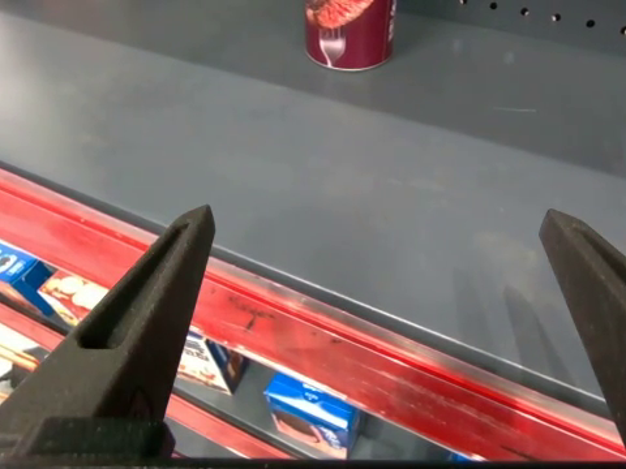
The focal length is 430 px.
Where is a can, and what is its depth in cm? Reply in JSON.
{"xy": [350, 25], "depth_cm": 26.1}
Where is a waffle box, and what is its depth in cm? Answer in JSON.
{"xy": [313, 416], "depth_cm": 41.6}
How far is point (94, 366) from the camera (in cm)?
7.1
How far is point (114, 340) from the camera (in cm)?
7.9
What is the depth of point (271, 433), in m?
0.492
